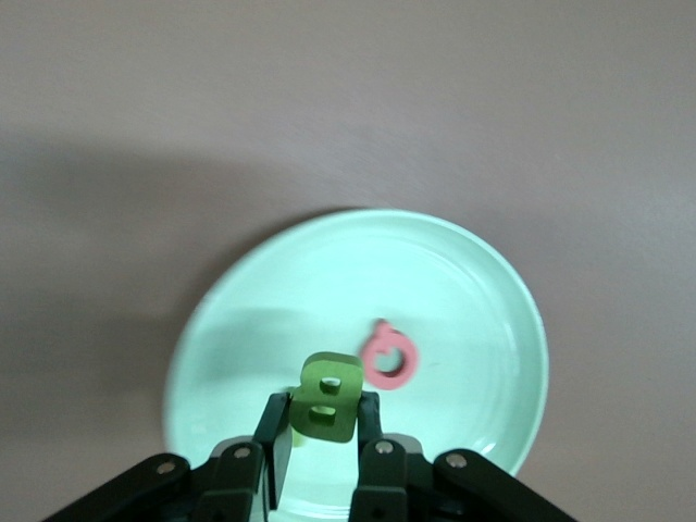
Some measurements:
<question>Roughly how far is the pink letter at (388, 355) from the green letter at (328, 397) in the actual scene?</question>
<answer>89mm.</answer>
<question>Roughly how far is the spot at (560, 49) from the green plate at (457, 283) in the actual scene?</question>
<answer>141mm.</answer>
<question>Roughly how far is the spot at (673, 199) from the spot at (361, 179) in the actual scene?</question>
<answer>205mm.</answer>
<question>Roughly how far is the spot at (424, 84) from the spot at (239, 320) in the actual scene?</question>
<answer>151mm.</answer>
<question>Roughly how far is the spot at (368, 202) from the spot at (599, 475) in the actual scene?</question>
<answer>250mm.</answer>
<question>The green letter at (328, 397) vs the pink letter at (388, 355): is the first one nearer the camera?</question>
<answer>Yes.</answer>
